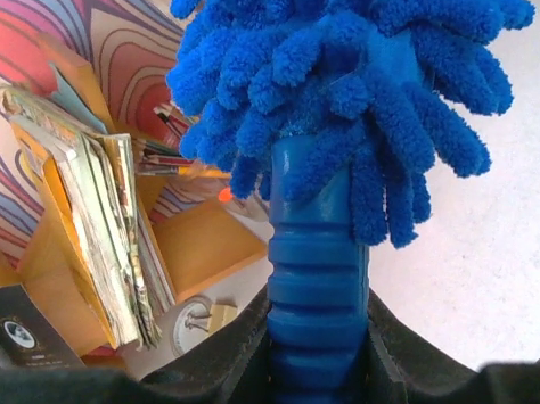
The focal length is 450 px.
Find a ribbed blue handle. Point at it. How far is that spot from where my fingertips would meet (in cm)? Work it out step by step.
Where the fingertips would meet: at (316, 293), depth ≈ 14.9 cm
Ribbed blue handle: at (317, 282), depth ≈ 10.6 cm
Forward = object depth − fingertip depth = 10.6 − 14.9 = -4.3 cm
Right of the fingertips ≈ 0.1 cm
Down from the fingertips ≈ -0.8 cm
Distance = √(forward² + right² + down²) = √((-4.3)² + 0.1² + (-0.8)²) = 4.4 cm
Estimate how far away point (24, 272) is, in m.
0.553
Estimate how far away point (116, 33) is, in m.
0.543
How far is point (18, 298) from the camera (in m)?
0.376
